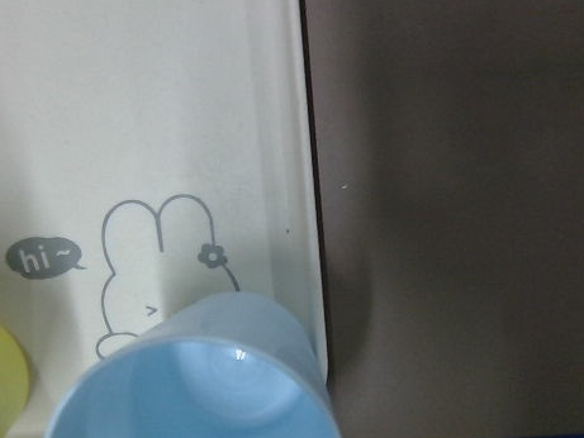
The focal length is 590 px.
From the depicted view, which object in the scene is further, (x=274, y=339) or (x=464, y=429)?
(x=464, y=429)

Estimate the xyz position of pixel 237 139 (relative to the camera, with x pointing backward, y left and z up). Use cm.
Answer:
(-21.5, 1.9, 2.8)

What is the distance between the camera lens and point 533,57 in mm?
208

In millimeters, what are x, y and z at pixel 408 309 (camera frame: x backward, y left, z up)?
(-224, -45, -35)

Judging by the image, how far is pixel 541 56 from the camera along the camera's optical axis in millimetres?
208

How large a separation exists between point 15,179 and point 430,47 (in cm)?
15.7

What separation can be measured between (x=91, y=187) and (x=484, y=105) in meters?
0.146

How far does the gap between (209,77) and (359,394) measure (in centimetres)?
13.3

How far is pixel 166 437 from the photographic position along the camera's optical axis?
0.670 feet

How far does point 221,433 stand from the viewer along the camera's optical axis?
0.220m

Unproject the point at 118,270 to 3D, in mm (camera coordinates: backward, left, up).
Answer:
(-225, 65, -19)

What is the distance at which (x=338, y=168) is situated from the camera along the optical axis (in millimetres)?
217

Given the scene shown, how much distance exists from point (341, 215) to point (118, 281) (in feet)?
0.288

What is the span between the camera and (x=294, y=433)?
0.206 m

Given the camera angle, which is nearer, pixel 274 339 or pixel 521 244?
pixel 274 339

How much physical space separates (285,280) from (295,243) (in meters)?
0.015

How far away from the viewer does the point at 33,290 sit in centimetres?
22.7

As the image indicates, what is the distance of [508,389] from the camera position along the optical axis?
22.6 cm

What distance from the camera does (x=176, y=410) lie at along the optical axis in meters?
0.216

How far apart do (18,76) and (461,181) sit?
16.3 centimetres

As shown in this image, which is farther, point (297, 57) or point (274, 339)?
point (297, 57)
